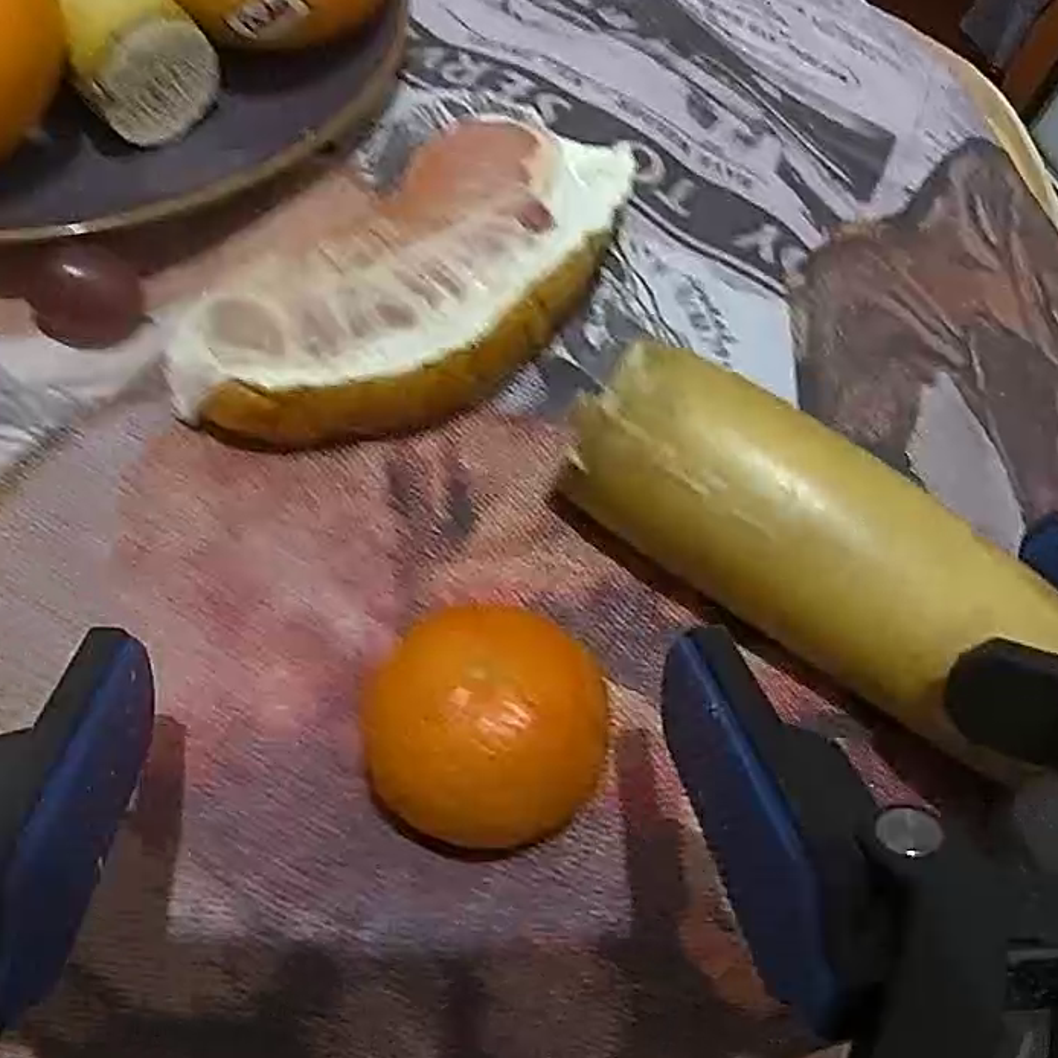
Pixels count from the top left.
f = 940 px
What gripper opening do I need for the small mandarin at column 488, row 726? 3.6 centimetres.
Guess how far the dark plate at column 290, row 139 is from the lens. 21.7 centimetres.
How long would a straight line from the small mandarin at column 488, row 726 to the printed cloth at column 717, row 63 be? 24.8 centimetres.
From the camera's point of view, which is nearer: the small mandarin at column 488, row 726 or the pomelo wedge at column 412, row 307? The small mandarin.
